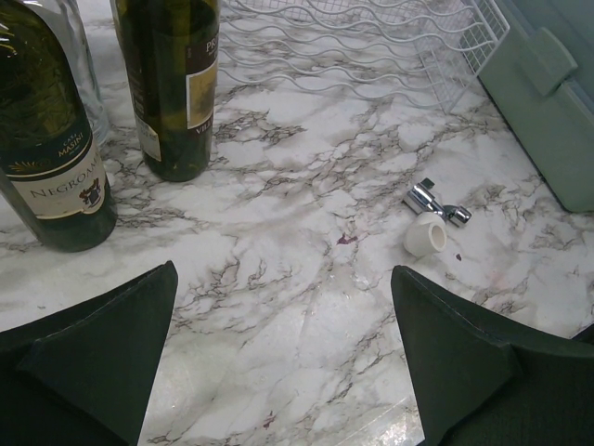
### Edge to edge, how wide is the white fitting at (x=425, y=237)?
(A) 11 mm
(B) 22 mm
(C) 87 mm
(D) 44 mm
(D) 44 mm

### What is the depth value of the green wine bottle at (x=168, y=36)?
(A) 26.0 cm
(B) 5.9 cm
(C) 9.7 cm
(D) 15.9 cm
(A) 26.0 cm

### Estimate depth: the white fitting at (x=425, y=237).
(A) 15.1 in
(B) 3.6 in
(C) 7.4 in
(A) 15.1 in

